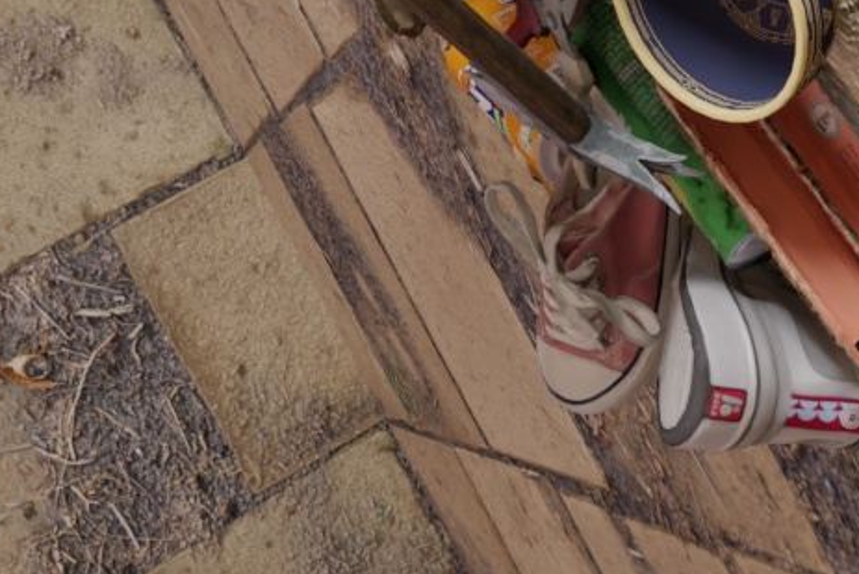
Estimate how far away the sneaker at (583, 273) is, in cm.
101.3
